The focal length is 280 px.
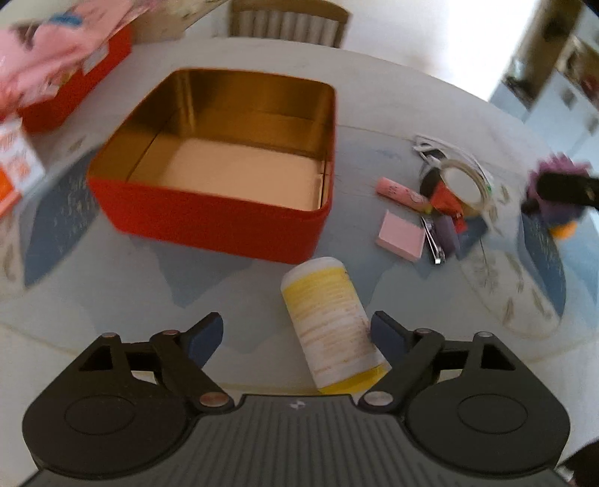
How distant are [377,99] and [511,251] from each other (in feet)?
0.952

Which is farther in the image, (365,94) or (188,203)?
(365,94)

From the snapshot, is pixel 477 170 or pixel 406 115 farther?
pixel 406 115

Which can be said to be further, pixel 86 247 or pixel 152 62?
pixel 152 62

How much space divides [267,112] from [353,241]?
0.585 feet

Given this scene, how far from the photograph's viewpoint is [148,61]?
1.231 feet

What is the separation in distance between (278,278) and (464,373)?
0.521 feet

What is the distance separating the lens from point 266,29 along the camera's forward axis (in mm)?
843

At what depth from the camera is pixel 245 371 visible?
17.3cm

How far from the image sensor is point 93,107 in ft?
0.975

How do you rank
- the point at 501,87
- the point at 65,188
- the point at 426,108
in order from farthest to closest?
1. the point at 501,87
2. the point at 426,108
3. the point at 65,188

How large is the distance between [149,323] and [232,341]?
2.47 inches

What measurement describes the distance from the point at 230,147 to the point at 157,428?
0.897ft

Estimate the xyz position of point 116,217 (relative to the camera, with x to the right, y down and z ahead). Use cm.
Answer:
(-14.3, -2.6, 19.0)

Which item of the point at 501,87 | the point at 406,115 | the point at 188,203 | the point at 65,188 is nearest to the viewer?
the point at 188,203

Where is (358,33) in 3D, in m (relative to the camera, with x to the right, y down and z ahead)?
(0.260, -0.901, 0.894)

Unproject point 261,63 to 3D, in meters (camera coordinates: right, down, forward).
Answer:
(-0.058, -0.305, 0.386)

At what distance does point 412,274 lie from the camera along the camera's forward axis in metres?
0.228

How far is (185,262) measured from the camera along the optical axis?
205 millimetres

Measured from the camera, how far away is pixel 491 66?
2.935ft

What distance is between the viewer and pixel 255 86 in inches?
10.39

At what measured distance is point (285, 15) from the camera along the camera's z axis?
0.797 meters

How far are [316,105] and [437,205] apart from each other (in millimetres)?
165
